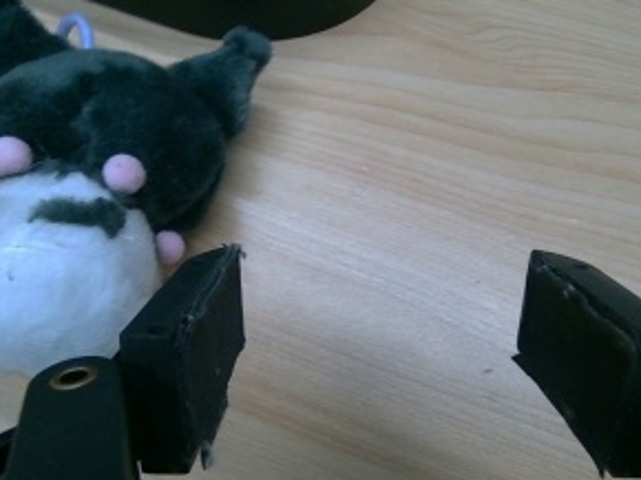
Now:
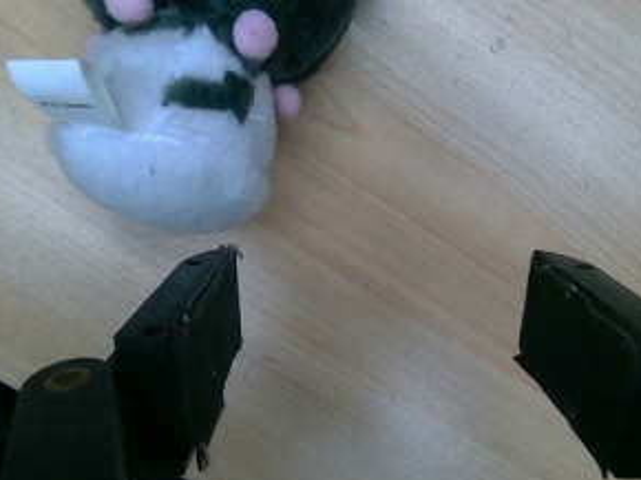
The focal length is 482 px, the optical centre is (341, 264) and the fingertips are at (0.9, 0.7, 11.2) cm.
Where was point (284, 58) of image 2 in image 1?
[157, 199]
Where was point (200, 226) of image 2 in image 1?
[68, 348]
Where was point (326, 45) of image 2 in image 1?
[197, 191]
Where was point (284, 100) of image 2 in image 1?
[164, 241]
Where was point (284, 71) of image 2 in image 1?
[160, 214]
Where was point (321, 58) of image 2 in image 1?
[197, 207]
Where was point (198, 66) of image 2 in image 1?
[66, 191]
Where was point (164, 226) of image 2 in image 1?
[26, 350]
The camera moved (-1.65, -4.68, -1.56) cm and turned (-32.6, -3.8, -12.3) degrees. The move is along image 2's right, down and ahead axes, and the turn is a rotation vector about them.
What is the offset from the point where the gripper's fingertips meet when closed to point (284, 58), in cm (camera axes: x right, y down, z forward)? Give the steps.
Same point in image 1: (157, 199)
Lens distortion: small
Corrected for the turn = (157, 199) rotated by (32.6, 3.8, 12.3) degrees = (199, -188)
Disparity in y = -188 − 58 = -246 px
Pixels from centre = -188 − 264 = -452 px
Depth = (focal length × move down − pixels from centre × move ahead) ÷ disparity = (482 × (-4.68) − (-452) × (-1.56)) ÷ (-246) = (-2255.76 − 705.12) ÷ (-246) = -2960.88 ÷ (-246) = 12.0 cm
Right of the camera = (x − centre x) × depth ÷ focal length = (284 − 341) × 12.0 ÷ 482 = -1.4 cm
Down from the camera = (y − centre y) × depth ÷ focal length = (58 − 264) × 12.0 ÷ 482 = -5.1 cm
Offset = (right, down, depth) − fingertips = (-1.4, -5.1, 12.0) − (0.9, 0.7, 11.2) = (-2.3, -5.8, 0.8) cm
Between the fingers? no
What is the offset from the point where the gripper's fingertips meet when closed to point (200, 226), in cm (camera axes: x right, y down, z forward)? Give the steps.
Same point in image 1: (68, 348)
Lens distortion: small
Corrected for the turn = (68, 348) rotated by (32.6, 3.8, 12.3) degrees = (103, 2)
Disparity in y = 2 − 226 = -224 px
Pixels from centre = 2 − 264 = -262 px
Depth = (focal length × move down − pixels from centre × move ahead) ÷ disparity = (482 × (-4.68) − (-262) × (-1.56)) ÷ (-224) = (-2255.76 − 408.72) ÷ (-224) = -2664.48 ÷ (-224) = 11.9 cm
Right of the camera = (x − centre x) × depth ÷ focal length = (200 − 341) × 11.9 ÷ 482 = -3.5 cm
Down from the camera = (y − centre y) × depth ÷ focal length = (226 − 264) × 11.9 ÷ 482 = -0.9 cm
Offset = (right, down, depth) − fingertips = (-3.5, -0.9, 11.9) − (0.9, 0.7, 11.2) = (-4.4, -1.6, 0.7) cm
Between the fingers? maybe
